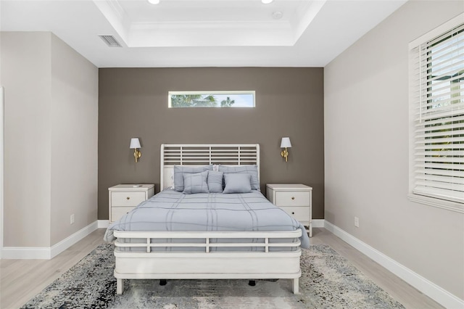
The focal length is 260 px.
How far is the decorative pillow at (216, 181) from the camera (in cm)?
388.3
